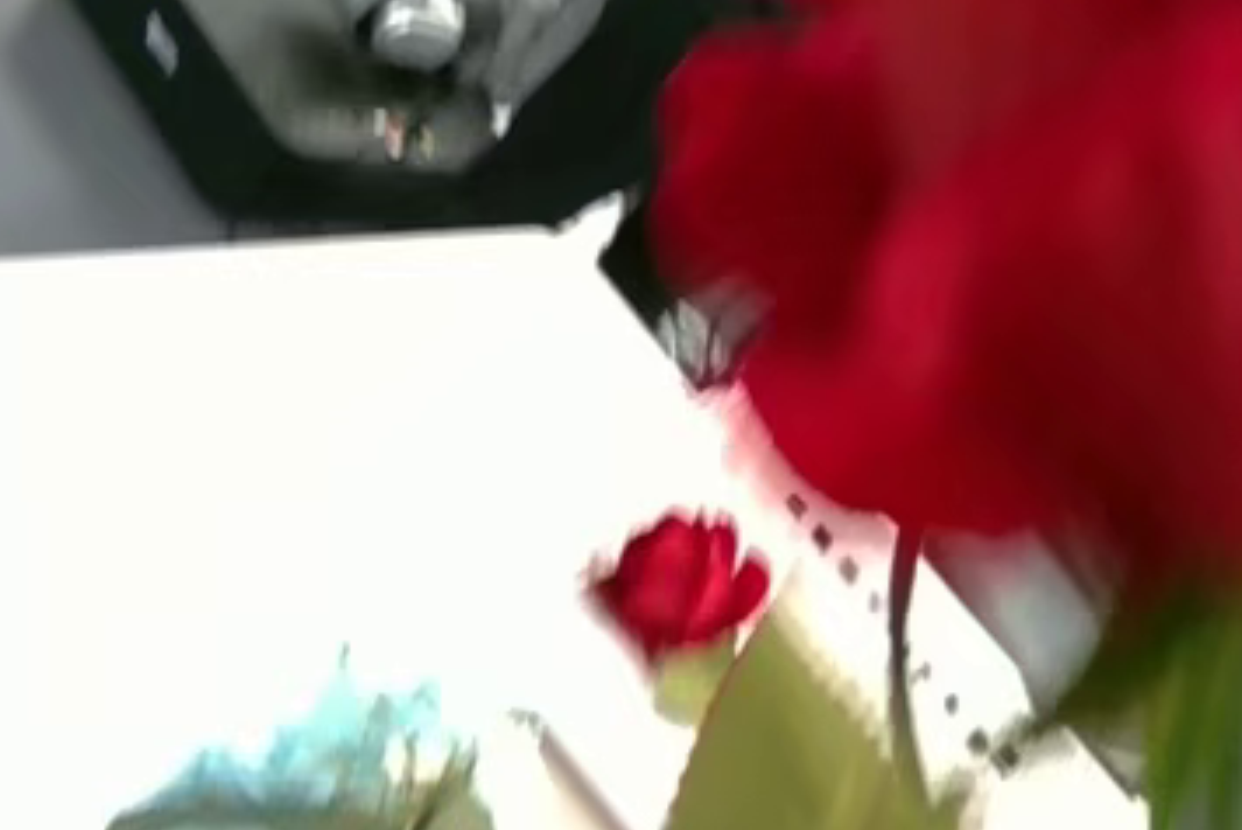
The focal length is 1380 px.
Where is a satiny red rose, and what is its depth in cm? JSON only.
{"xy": [669, 583], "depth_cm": 72.8}
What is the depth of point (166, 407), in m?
0.633
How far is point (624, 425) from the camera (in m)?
0.950
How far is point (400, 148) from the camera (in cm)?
233.6
